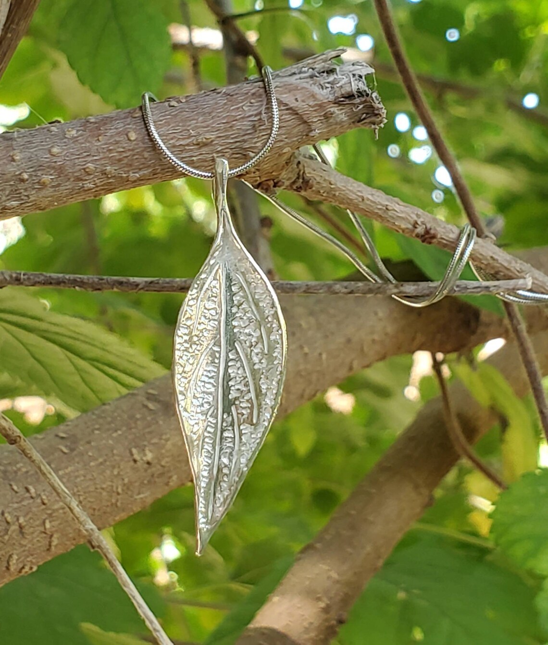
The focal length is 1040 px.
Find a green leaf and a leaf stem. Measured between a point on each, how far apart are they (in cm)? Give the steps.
Green leaf: pixel (512, 415), depth: about 21.7 cm
Leaf stem: pixel (453, 535), depth: about 21.9 cm
Offset across the image: about 2.8 cm
Depth offset = 21.9 - 21.7 = 0.2 cm
Distance = sqrt(offset across the image^2 + depth offset^2) = sqrt(2.8^2 + 0.2^2) = 2.8 cm
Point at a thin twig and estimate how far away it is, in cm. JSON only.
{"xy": [457, 429], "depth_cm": 21.6}
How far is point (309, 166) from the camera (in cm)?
15.0
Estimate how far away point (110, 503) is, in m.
0.18
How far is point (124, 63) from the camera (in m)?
0.21
